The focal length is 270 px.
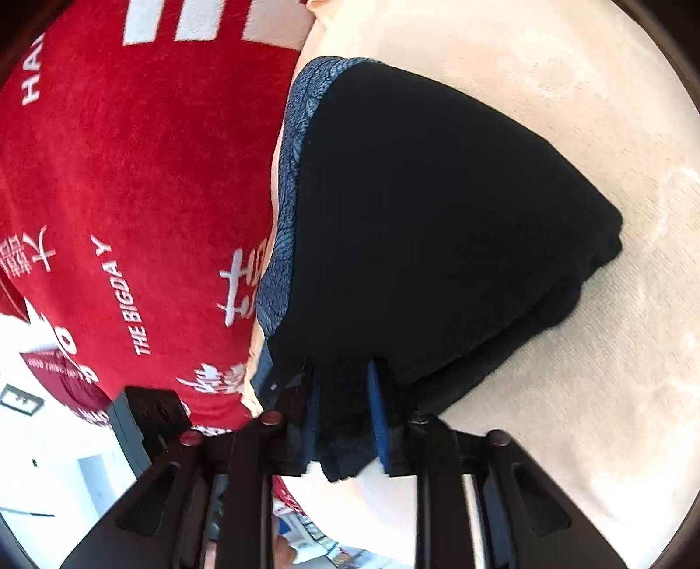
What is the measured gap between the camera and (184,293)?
0.310 metres

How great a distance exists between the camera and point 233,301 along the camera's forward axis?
1.129ft

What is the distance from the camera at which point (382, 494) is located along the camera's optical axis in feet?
0.777

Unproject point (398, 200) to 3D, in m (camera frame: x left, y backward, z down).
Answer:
(-0.022, -0.108, -0.042)

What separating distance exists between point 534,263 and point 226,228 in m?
0.266

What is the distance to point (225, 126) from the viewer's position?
0.174 metres

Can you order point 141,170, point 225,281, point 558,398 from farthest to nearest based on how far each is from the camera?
point 225,281 → point 141,170 → point 558,398

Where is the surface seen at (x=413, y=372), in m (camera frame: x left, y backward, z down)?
(-0.035, -0.134, 0.037)

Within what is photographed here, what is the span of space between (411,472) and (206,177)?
0.839ft

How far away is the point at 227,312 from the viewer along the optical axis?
359 millimetres

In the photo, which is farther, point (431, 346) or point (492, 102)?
point (431, 346)

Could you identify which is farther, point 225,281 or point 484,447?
point 225,281

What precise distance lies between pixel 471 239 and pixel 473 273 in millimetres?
14

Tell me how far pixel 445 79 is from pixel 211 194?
0.705 feet

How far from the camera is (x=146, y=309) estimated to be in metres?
0.317

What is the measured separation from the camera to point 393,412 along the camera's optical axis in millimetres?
85

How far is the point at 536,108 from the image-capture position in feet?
0.201
